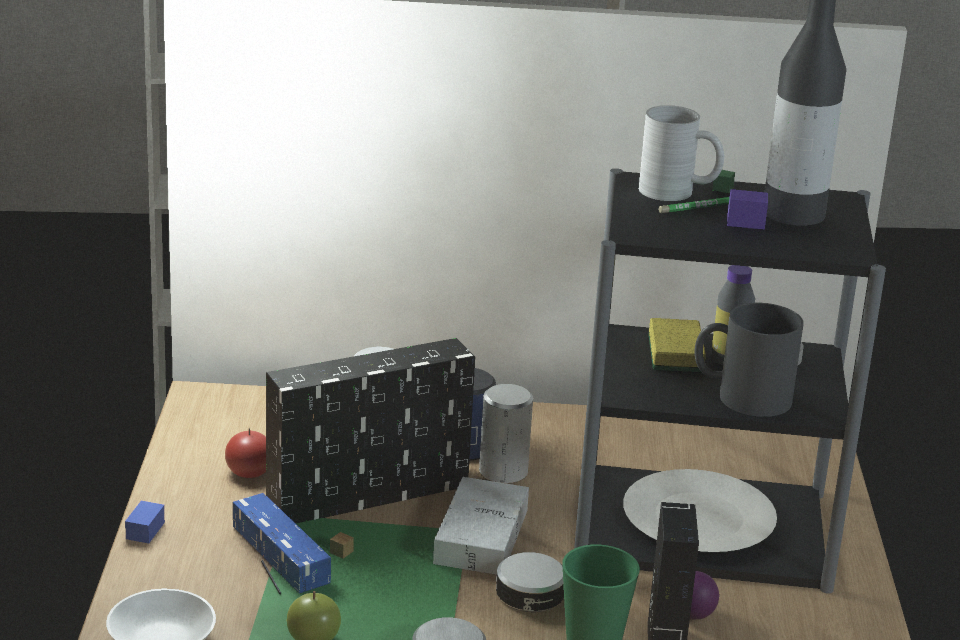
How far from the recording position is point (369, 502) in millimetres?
2471

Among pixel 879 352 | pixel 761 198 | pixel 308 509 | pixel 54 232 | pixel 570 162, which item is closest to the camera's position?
pixel 761 198

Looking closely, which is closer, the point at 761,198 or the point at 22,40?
the point at 761,198

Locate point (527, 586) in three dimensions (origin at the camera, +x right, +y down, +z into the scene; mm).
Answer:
(57, 319, 2274)

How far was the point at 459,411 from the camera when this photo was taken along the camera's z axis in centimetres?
247.4

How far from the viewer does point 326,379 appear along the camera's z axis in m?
2.370

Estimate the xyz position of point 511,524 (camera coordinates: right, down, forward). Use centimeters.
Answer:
(4.0, 25.7, 238.7)

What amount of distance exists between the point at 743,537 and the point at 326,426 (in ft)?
1.798

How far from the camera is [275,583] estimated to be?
230.6cm

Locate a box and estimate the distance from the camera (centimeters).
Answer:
[673,572], 214.1 centimeters

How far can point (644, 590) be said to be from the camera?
2.340 meters

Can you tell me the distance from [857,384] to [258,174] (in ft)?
3.018

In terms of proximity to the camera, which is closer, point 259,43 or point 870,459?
point 259,43

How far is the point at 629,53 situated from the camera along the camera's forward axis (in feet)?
8.449

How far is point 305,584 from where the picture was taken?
229.3cm

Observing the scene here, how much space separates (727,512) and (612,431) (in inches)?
10.49

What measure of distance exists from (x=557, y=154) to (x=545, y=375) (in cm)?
35.0

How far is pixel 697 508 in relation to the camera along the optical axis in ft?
8.151

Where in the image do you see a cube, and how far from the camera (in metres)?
(724, 181), 2.334 metres
